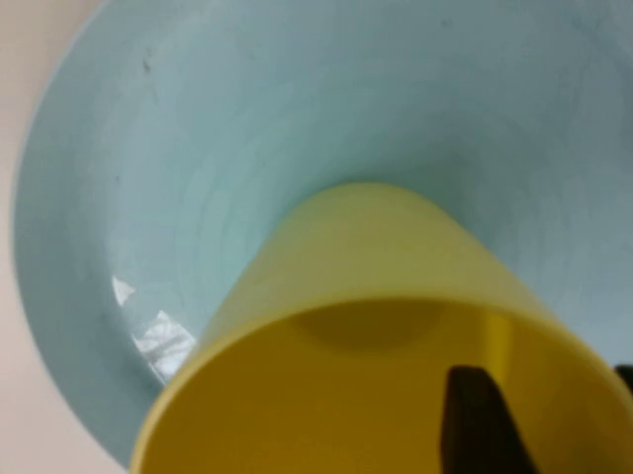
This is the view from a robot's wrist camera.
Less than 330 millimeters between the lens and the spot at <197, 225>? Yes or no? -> Yes.
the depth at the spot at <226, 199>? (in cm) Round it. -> Around 18 centimeters.
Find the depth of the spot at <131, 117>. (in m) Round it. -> Around 0.17 meters.
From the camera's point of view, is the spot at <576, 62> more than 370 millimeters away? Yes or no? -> No.
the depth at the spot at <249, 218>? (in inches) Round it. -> Around 7 inches.
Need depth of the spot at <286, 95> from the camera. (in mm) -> Around 160 millimeters.
